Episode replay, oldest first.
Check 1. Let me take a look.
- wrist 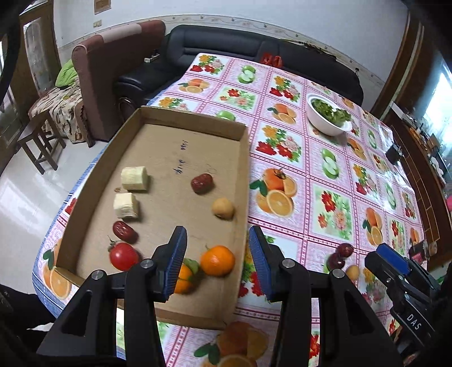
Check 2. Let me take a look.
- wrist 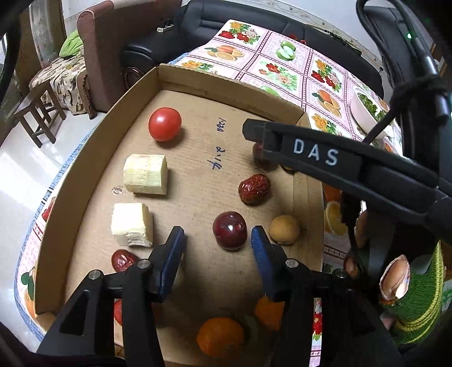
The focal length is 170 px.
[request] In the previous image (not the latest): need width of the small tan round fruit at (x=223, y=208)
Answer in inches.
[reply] 1.2 in
